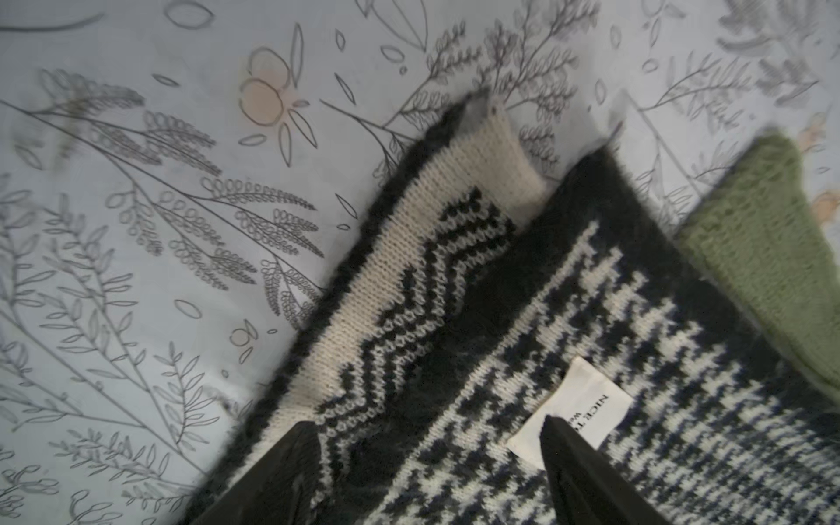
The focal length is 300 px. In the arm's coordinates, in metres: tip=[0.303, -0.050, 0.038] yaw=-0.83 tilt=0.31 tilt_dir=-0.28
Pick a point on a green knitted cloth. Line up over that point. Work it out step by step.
Green knitted cloth: pixel (750, 236)
Spot straight below the gripper: (417, 407)
Gap right in the image: about 0.159 m
Gap up in the image: about 0.047 m
Image right, in the arm's axes = (cos(yaw), sin(yaw)) = (cos(-0.83), sin(-0.83)) = (0.675, -0.738)
Image up, in the arm's axes = (-sin(yaw), cos(yaw)) = (0.738, 0.675)
Move = gap right * image right + gap up * image up = 0.159 * (0.675, -0.738) + 0.047 * (0.738, 0.675) = (0.142, -0.086) m
Target = tip + move = (0.303, -0.050) + (0.142, -0.086) = (0.445, -0.136) m
Distance to move = sqrt(0.142^2 + (-0.086)^2) = 0.166 m
Lined up before the move (within 0.02 m)? 0.166 >= 0.02, so no
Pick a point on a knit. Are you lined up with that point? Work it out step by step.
Knit: pixel (724, 447)
Spot straight below the gripper: (417, 407)
Gap right in the image: about 0.152 m
Gap up in the image: about -0.048 m
Image right, in the arm's axes = (cos(yaw), sin(yaw)) = (cos(-0.83), sin(-0.83)) = (0.675, -0.738)
Image up, in the arm's axes = (-sin(yaw), cos(yaw)) = (0.738, 0.675)
Move = gap right * image right + gap up * image up = 0.152 * (0.675, -0.738) + (-0.048) * (0.738, 0.675) = (0.067, -0.145) m
Target = tip + move = (0.303, -0.050) + (0.067, -0.145) = (0.370, -0.195) m
Distance to move = sqrt(0.067^2 + (-0.145)^2) = 0.160 m
Lined up (within 0.02 m)? 0.160 >= 0.02, so no
